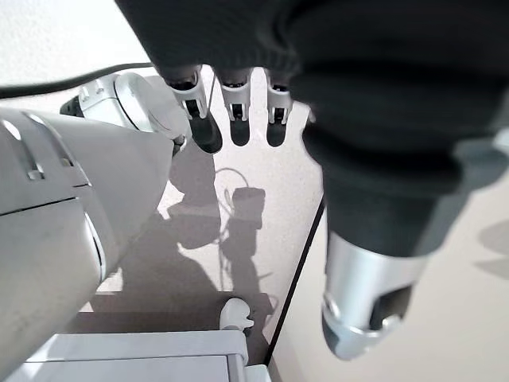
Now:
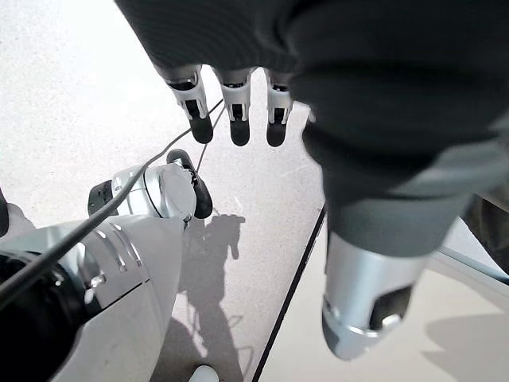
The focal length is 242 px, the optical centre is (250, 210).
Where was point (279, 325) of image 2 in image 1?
[304, 258]
